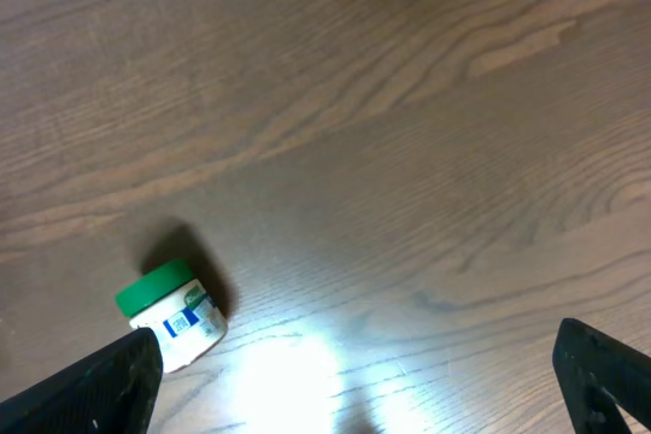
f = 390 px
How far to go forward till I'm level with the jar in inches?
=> The forward offset of the jar from the gripper's fingertips along the gripper's axis is 7.5 inches.
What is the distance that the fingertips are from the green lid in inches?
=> Measured at the fingertips, my distance to the green lid is 11.5 inches.
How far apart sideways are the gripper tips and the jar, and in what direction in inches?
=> Centering the tool tip on the jar calls for a sideways translation of 6.0 inches to the left.
